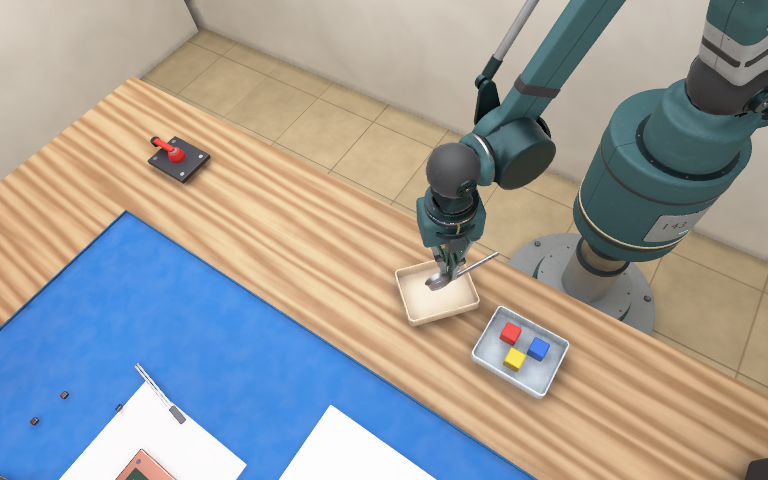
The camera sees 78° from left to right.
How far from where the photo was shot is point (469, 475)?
88.9cm

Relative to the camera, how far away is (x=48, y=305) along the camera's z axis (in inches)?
45.32

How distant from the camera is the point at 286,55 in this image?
8.761 ft

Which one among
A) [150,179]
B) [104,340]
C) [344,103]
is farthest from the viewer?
[344,103]

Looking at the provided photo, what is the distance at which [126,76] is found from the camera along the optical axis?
2.68 metres

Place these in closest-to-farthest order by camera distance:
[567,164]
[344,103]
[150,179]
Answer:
[150,179], [567,164], [344,103]

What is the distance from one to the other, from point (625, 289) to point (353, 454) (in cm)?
121.7

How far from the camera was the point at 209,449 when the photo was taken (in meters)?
0.95

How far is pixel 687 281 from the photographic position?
185.2 cm

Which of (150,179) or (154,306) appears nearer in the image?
(154,306)

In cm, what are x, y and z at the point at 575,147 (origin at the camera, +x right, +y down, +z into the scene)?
(79.5, -38.4, 198.1)

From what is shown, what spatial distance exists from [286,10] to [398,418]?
6.984 ft

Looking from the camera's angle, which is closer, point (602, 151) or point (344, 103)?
point (602, 151)

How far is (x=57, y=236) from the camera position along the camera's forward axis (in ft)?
4.15

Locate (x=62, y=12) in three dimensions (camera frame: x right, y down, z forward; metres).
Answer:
(-1.529, -1.082, 2.269)

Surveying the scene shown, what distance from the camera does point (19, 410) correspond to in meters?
1.02

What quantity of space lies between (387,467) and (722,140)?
0.89 metres

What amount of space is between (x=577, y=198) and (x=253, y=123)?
176.0cm

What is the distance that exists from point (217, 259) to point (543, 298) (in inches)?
30.86

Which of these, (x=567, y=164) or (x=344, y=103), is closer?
(x=567, y=164)

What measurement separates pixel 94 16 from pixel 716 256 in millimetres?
3060

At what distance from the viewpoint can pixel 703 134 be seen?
91.5 cm

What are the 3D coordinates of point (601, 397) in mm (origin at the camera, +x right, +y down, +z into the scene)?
(432, 313, 947)
